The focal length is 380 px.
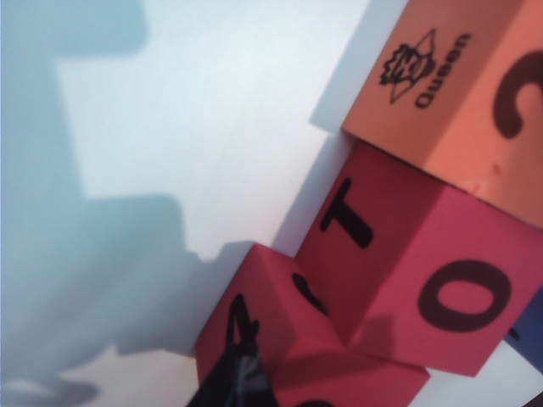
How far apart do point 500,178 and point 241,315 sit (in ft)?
0.296

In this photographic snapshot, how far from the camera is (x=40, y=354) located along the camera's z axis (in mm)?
141

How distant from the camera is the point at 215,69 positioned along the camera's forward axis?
118mm

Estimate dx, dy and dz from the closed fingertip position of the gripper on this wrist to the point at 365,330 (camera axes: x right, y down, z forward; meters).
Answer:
(0.034, -0.002, 0.017)

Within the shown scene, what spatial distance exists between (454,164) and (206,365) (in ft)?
0.354

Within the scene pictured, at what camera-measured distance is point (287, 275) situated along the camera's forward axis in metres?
0.137

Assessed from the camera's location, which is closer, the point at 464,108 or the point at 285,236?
the point at 464,108

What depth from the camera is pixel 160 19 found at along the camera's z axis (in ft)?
0.361

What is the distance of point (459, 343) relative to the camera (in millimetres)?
120

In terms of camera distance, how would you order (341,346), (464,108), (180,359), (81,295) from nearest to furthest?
(464,108), (341,346), (81,295), (180,359)

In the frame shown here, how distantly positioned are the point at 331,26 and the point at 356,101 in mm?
25

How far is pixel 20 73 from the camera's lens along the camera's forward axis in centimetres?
10.7

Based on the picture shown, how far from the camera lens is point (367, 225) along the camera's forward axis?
12.2 cm

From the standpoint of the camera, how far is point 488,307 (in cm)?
11.4

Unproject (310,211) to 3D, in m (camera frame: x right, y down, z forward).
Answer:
(0.012, 0.003, 0.145)

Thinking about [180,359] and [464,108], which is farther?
[180,359]

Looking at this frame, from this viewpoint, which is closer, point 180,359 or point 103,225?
point 103,225

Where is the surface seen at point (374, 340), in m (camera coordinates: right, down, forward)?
(0.028, 0.040, 0.114)

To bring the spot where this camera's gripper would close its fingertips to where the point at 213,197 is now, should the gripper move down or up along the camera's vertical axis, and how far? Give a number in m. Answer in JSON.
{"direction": "up", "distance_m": 0.040}

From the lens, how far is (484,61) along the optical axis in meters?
0.086

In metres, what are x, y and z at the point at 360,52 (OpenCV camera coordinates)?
(0.027, -0.050, 0.127)

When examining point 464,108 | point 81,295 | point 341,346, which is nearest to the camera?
point 464,108

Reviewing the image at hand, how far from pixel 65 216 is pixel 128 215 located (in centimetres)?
1.9

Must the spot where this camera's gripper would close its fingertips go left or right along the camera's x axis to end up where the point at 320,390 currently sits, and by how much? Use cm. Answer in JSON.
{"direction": "right", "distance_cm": 2.2}

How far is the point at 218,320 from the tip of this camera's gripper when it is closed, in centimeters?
5.2

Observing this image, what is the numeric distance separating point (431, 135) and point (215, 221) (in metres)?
0.078

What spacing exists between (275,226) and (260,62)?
0.058 metres
